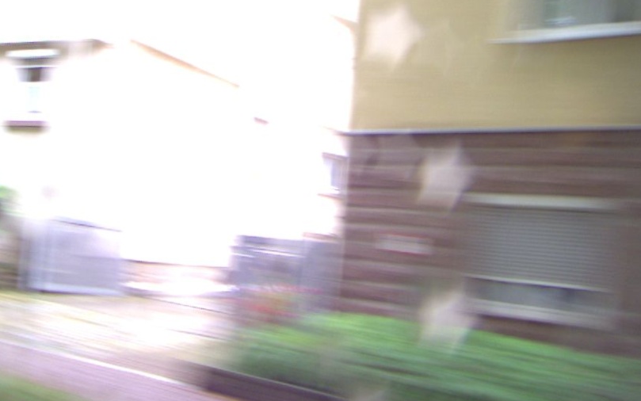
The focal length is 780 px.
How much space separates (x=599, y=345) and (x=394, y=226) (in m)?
2.35

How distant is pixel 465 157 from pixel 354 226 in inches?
56.5

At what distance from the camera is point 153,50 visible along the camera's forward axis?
13.9 m

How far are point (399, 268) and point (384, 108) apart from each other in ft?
5.62

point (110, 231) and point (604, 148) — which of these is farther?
point (110, 231)

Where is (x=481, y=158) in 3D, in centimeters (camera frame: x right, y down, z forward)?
(162, -40, 834)

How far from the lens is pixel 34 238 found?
461 inches

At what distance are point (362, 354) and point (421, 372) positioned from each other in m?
0.53

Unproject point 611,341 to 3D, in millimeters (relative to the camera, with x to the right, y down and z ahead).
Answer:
(2620, 1256, 7513)

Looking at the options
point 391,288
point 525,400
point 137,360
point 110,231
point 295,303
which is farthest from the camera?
point 110,231

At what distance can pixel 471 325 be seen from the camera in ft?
26.8

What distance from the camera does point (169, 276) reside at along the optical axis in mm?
14574

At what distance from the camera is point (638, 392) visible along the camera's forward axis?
2315 mm

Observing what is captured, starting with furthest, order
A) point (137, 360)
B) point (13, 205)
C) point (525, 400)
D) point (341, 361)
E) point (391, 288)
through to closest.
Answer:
point (13, 205) → point (391, 288) → point (137, 360) → point (341, 361) → point (525, 400)

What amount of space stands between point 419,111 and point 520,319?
2.35 meters

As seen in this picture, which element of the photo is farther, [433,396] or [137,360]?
[137,360]

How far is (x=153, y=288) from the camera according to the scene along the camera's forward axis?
13972 millimetres

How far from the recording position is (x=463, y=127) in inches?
333

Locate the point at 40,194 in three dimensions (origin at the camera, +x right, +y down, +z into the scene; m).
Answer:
(-4.80, -0.11, 12.95)

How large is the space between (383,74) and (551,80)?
1799 millimetres

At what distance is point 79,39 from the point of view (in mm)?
12878

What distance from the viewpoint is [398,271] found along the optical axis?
8668 millimetres

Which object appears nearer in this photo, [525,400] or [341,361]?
[525,400]
